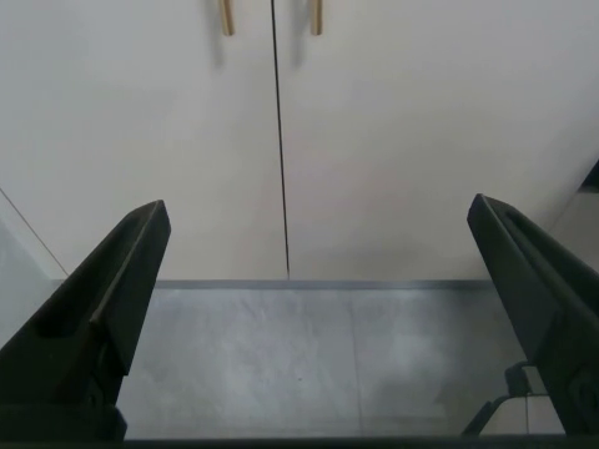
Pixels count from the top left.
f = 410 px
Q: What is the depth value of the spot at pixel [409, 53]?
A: Roughly 0.438 metres from the viewpoint.
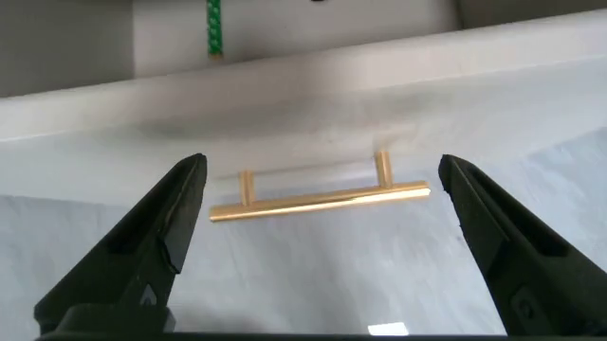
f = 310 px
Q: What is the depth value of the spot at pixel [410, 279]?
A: Roughly 0.579 metres from the viewpoint.
